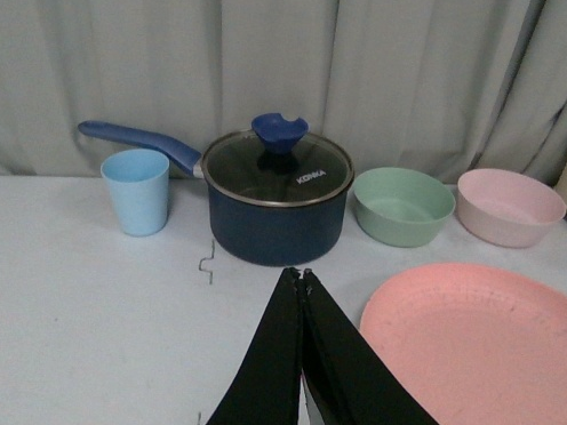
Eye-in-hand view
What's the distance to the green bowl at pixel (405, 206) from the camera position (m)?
Roughly 0.591 m from the viewpoint.

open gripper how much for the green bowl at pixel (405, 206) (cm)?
11.4 cm wide.

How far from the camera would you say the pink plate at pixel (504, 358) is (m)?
About 0.393 m from the camera.

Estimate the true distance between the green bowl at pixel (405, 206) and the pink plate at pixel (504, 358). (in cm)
My estimate is 23.2 cm.

